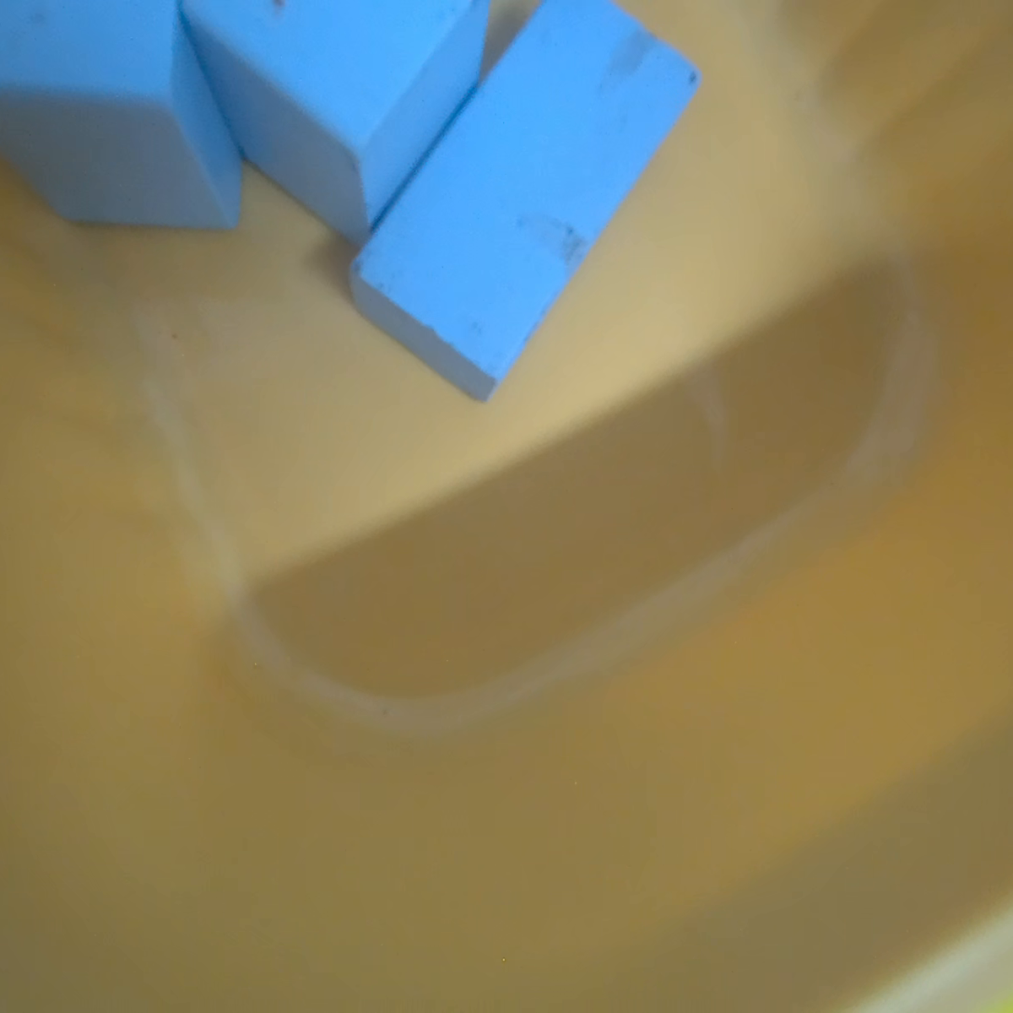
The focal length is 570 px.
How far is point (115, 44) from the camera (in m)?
0.073
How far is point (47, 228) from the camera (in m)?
0.095
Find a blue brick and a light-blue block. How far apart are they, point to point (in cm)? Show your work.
Blue brick: at (342, 82), depth ≈ 7.3 cm
Light-blue block: at (494, 223), depth ≈ 8.9 cm
Offset in the image plane ≈ 2.3 cm
Depth offset = 8.9 - 7.3 = 1.6 cm
Straight-line distance = √(offset in the image plane² + depth offset²) = √(2.3² + 1.6²) = 2.8 cm
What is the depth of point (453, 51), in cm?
7.9
